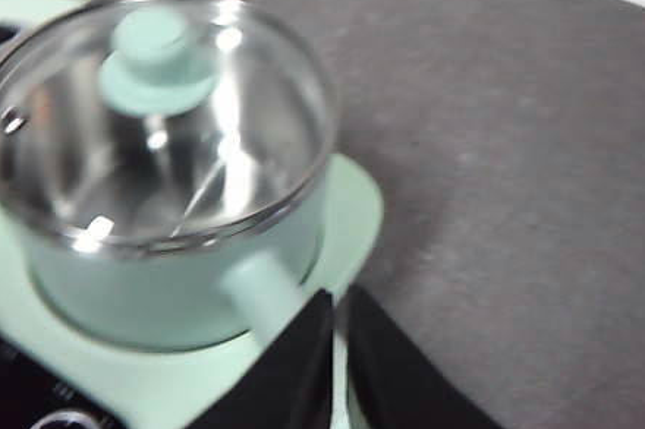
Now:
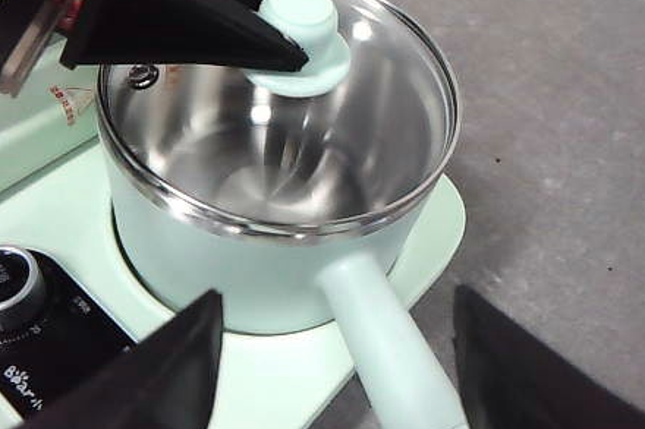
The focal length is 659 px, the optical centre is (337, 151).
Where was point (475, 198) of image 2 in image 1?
[397, 183]
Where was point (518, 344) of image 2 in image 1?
on the gripper
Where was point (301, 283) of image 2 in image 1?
[214, 290]
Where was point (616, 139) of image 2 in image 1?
[523, 105]
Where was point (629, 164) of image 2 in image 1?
[538, 126]
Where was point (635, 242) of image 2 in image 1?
[553, 198]
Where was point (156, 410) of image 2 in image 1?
on the gripper
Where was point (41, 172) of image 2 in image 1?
out of view
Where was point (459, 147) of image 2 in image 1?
[375, 138]
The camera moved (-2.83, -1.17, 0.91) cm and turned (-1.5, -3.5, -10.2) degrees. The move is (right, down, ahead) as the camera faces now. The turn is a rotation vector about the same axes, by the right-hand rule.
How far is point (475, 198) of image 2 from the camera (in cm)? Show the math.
Same point in image 1: (397, 183)
Lens distortion: small
Corrected for the turn = (397, 183) rotated by (1.5, 3.5, 10.2) degrees = (432, 180)
Parallax in x = 432 - 475 = -43 px
Pixels from centre = 432 - 337 = 95 px
Depth = (focal length * move right - pixels from centre * move ahead) / parallax = (659 * (-2.83) - 95 * 0.91) / (-43) = (-1864.97 - 86.45) / (-43) = -1951.42 / (-43) = 45.4 cm
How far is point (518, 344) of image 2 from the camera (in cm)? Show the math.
Same point in image 1: it moves with the camera, so can't triangulate
Depth by eye: about 9.7 cm
